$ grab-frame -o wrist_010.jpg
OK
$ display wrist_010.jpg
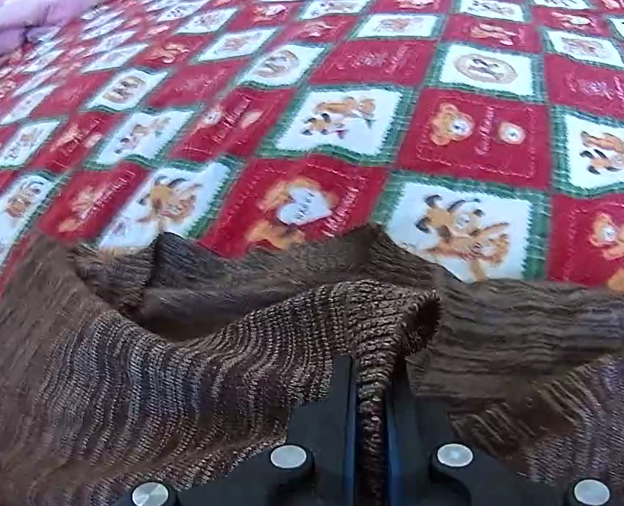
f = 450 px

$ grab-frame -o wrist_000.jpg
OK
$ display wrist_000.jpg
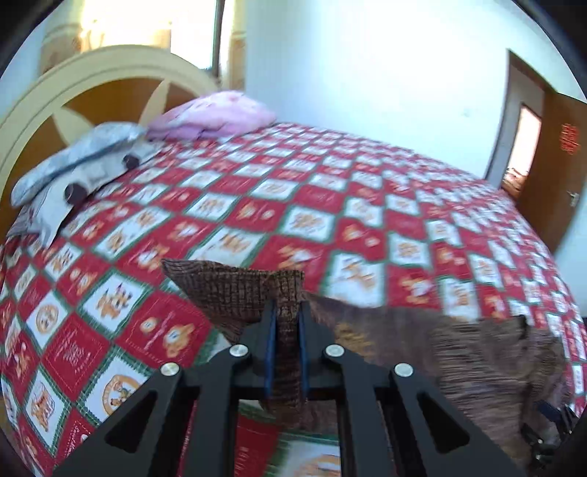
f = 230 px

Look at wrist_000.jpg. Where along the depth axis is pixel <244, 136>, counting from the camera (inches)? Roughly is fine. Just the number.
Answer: 33
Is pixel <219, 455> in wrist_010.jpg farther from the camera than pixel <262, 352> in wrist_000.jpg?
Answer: Yep
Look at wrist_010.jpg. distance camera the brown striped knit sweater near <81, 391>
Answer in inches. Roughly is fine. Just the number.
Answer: 7
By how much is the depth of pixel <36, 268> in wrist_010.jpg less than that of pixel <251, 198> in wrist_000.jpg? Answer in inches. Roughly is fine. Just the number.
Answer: 8
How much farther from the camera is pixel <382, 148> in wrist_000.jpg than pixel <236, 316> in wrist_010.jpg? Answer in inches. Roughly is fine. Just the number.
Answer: 30
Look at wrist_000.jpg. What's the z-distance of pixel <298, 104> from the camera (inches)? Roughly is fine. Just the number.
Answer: 68
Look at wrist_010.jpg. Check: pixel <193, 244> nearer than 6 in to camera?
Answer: Nope
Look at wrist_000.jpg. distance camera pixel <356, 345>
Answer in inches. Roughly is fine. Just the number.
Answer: 8
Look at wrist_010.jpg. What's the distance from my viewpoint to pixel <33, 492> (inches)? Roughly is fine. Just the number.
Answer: 6
